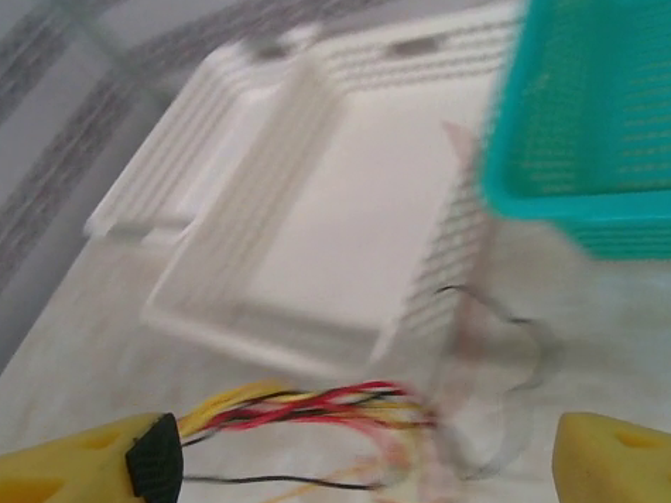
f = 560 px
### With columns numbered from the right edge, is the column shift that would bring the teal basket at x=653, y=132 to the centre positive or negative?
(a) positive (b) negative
(a)

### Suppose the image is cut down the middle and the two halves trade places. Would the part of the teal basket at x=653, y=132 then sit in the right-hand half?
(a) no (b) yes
(a)

